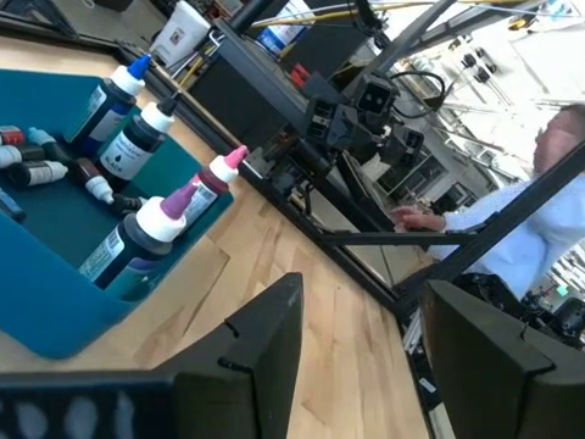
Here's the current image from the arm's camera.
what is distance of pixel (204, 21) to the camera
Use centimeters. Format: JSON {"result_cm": 293.4}
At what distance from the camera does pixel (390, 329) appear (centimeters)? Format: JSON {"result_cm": 69.4}
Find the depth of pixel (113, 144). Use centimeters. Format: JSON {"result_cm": 36.5}
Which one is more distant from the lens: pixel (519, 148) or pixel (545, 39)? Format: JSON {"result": "pixel (519, 148)"}
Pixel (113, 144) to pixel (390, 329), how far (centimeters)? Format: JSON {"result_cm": 53.9}
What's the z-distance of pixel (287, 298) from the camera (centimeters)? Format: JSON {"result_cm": 8.7}
